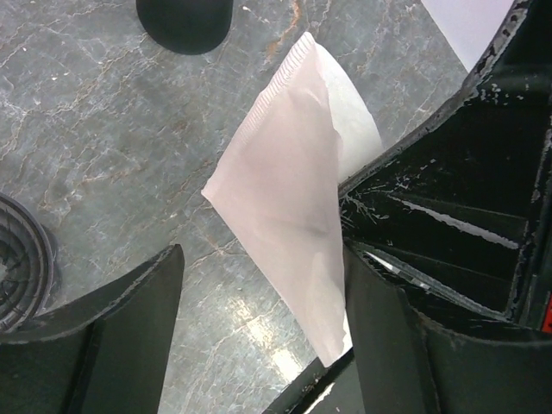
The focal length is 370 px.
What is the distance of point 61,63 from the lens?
31.5cm

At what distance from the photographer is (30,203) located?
11.42 inches

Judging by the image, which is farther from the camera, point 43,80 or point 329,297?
point 43,80

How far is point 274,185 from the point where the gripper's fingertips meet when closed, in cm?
2.8

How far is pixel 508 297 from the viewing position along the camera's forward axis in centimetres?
10.3

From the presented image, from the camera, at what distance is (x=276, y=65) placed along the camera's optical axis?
39.2cm

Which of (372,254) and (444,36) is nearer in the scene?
(372,254)

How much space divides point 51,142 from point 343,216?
0.888 ft

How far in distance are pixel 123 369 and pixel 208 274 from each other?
0.251 meters

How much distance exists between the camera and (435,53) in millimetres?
482

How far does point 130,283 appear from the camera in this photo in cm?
10.0

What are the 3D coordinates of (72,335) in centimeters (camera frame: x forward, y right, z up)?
(6.2, -3.5, -2.2)

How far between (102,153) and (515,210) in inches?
12.07

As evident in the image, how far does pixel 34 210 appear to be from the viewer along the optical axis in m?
0.290

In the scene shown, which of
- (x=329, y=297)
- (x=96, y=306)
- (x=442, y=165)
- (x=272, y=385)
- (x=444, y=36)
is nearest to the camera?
(x=96, y=306)

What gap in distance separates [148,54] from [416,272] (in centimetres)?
32.1

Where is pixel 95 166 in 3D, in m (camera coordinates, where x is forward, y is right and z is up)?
(0.312, -0.154, 0.035)

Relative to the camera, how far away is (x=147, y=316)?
0.100 m

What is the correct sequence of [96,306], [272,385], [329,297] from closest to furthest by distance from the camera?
[96,306] < [329,297] < [272,385]

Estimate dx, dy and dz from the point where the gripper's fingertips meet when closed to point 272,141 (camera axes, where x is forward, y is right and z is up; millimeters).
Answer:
(-3, 4, 45)

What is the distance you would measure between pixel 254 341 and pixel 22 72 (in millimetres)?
306

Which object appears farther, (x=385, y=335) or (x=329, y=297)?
(x=329, y=297)

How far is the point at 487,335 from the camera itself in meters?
0.063

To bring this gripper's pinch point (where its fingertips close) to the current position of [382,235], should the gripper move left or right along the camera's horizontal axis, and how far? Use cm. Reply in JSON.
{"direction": "right", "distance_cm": 4.4}

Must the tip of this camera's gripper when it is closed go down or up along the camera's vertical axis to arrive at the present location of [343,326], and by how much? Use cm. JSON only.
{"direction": "down", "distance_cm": 3.1}

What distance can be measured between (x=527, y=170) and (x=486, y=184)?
0.011 meters

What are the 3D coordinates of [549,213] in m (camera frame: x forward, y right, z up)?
(0.085, 0.062, -0.001)
